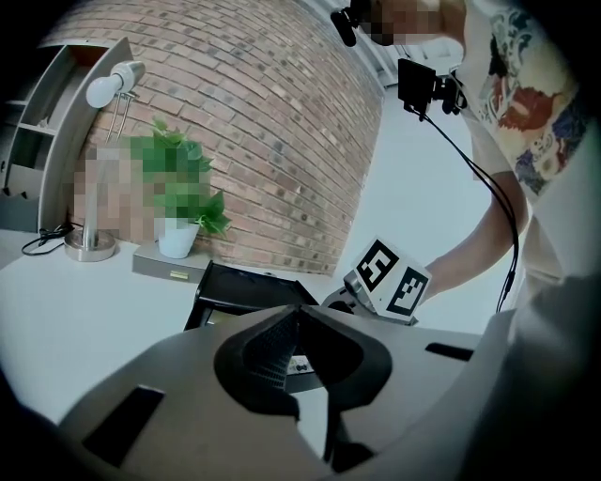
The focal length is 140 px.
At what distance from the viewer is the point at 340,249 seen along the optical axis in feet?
3.183

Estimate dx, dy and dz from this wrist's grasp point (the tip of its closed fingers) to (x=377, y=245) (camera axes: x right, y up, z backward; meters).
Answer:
(0.092, 0.043, -0.057)

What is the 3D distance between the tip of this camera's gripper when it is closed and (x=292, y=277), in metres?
0.576

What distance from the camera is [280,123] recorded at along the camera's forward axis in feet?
1.633

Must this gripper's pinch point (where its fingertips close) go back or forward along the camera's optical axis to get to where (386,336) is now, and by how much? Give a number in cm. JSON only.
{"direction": "back", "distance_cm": 5.8}

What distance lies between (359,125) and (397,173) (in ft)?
1.390

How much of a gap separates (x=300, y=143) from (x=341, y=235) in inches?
24.17

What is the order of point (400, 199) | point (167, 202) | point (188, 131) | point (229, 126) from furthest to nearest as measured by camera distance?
1. point (400, 199)
2. point (229, 126)
3. point (188, 131)
4. point (167, 202)

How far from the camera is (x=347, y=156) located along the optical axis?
0.788m

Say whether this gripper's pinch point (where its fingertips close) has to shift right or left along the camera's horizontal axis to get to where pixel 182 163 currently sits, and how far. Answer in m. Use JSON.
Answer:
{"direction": "left", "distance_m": 0.288}

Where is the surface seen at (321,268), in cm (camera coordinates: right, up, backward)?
(14.8, -19.7, -89.5)

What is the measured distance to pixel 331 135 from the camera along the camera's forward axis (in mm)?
674

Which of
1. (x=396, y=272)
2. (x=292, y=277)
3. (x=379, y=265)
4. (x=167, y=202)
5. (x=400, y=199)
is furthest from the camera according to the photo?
(x=400, y=199)

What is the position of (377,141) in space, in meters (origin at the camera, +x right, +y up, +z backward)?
(0.647, 0.787, -0.940)

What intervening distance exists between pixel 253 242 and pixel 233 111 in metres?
0.515

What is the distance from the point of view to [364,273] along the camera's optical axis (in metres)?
0.168

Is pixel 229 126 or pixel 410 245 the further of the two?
pixel 410 245

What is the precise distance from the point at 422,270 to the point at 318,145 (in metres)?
0.722

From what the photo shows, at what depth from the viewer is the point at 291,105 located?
49.6cm

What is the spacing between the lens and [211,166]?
0.407 m

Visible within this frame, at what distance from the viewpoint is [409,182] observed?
0.745 m

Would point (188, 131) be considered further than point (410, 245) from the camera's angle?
No

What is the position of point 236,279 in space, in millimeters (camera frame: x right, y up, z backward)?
(-135, -91, -287)

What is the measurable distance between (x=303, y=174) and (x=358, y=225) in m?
0.551

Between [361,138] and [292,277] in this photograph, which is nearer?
[292,277]

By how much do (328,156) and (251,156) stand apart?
422 mm

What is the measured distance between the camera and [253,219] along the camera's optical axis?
549 mm
